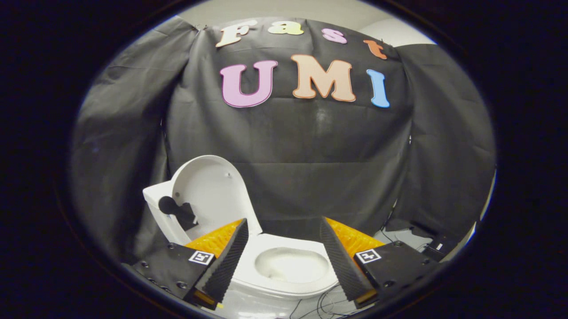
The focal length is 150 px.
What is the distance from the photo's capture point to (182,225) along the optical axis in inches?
9.63

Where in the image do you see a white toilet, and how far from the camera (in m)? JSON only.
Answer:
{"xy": [266, 266], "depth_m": 0.449}

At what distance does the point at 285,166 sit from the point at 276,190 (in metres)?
0.15

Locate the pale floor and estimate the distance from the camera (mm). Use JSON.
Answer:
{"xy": [399, 235], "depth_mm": 814}

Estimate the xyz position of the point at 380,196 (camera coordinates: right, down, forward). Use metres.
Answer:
(0.625, 0.238, 0.808)

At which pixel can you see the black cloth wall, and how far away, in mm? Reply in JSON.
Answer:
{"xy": [310, 168], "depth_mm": 746}

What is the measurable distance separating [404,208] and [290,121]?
116.9 centimetres

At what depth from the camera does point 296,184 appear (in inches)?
29.61

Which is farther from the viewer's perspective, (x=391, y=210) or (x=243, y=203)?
(x=391, y=210)

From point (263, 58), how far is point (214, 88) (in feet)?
1.03

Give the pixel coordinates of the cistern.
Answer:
[155,199]

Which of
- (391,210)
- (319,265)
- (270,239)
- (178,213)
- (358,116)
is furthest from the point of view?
(391,210)

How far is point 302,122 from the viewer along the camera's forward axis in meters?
0.67

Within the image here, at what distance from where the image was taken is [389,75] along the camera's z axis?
0.60 meters

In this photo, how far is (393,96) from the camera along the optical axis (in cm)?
65.0

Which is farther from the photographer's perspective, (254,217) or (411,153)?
(411,153)

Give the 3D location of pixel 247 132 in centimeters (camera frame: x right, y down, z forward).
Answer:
(-19.3, -18.6, 67.5)

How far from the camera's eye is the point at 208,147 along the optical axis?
2.171 ft

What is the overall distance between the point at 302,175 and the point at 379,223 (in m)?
0.78

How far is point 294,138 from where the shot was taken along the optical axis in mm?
700

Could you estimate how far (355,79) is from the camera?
59.6 centimetres

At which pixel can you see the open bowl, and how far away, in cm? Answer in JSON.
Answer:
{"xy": [290, 266], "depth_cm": 45.3}
